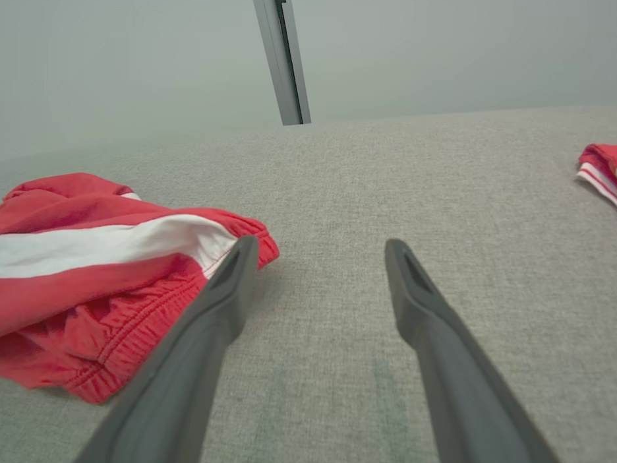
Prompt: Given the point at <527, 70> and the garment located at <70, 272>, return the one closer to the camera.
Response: the garment located at <70, 272>

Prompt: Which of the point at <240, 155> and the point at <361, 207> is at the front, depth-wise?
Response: the point at <361, 207>

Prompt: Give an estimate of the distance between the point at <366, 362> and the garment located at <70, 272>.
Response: around 140 millimeters

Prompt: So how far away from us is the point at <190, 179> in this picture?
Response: around 310 millimeters

